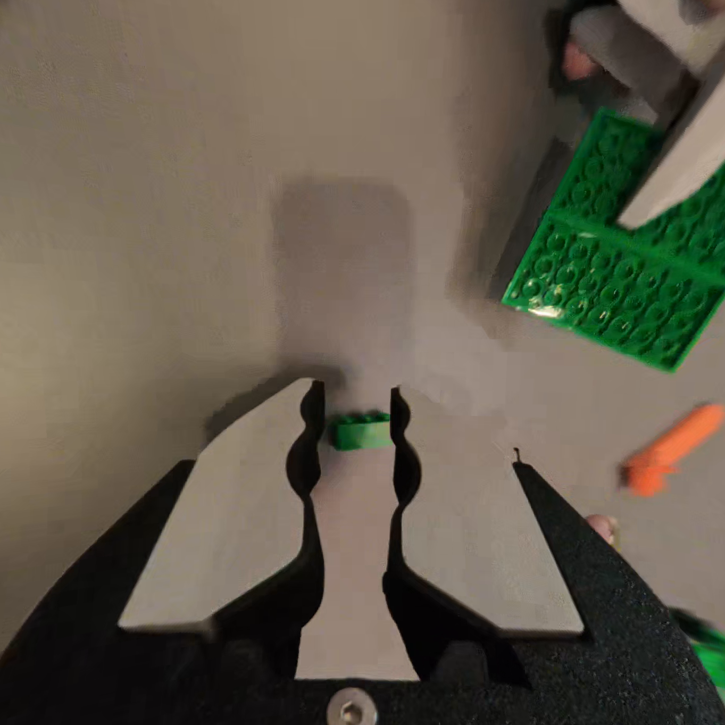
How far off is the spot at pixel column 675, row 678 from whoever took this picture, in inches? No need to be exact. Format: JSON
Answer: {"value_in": 2}
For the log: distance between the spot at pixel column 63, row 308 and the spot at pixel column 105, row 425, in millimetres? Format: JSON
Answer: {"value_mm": 35}
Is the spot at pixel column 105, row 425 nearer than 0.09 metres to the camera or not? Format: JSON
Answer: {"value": false}
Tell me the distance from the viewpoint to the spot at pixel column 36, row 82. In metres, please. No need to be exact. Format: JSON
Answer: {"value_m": 0.12}
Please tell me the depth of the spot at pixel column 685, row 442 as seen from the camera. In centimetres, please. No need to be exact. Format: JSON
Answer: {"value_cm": 23}
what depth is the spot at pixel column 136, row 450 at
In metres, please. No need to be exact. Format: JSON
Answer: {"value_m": 0.13}
